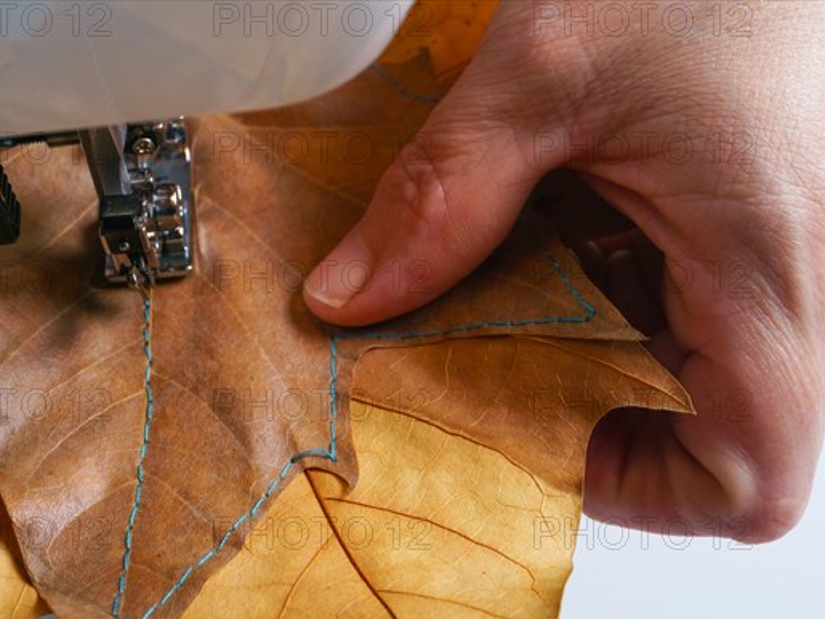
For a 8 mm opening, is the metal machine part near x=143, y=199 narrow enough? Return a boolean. false
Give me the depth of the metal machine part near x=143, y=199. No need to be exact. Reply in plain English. In camera coordinates, the metal machine part near x=143, y=199 has a depth of 300 mm.
